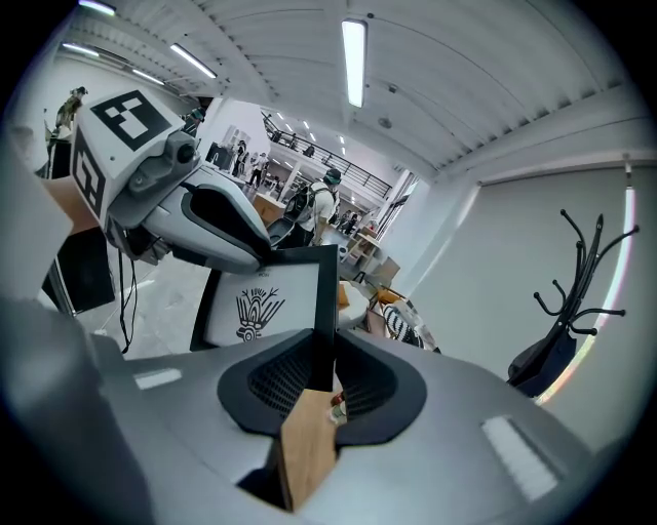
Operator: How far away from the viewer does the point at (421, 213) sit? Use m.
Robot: Estimated at 2.560 meters.
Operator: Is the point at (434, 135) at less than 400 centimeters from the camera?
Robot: yes
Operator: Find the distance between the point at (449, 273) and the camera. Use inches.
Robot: 59.1 inches.
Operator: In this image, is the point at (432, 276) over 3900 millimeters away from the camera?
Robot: no
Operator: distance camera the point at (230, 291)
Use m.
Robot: Somewhere near 0.129 meters.
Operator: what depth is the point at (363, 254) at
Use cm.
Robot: The point at (363, 254) sits about 346.6 centimeters away.
